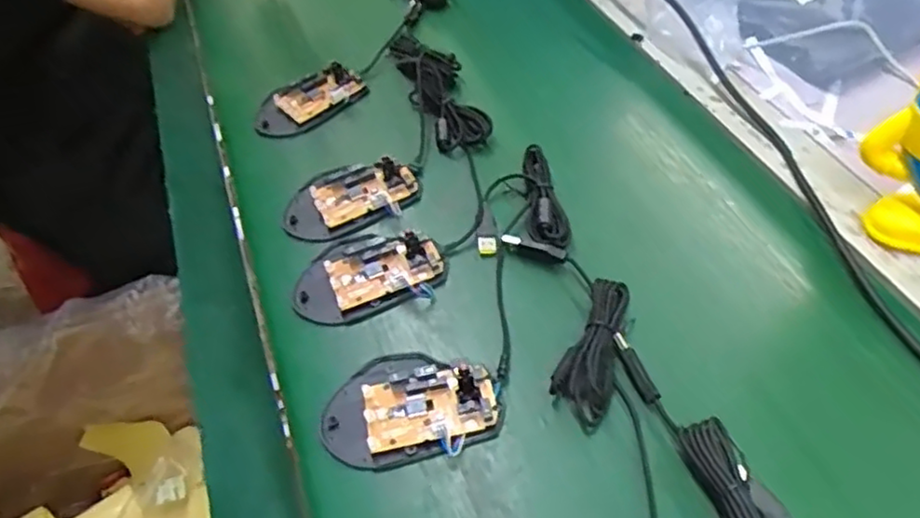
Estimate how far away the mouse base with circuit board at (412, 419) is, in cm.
41.9
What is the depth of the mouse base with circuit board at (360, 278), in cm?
49.3
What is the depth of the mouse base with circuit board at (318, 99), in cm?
63.2
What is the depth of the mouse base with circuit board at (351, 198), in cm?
54.3
